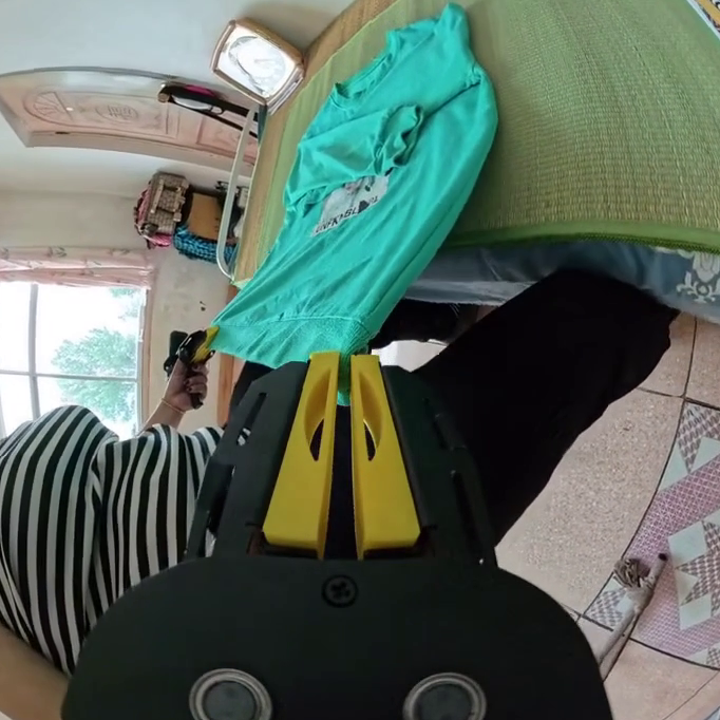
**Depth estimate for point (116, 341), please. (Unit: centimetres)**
251.6 cm.

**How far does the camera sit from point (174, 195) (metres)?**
1.837 m.

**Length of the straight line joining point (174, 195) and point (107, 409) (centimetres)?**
248.3 cm.

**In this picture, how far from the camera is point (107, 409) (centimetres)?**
260.0 cm.

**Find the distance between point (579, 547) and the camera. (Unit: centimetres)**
59.1 cm.

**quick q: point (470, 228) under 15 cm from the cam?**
No.

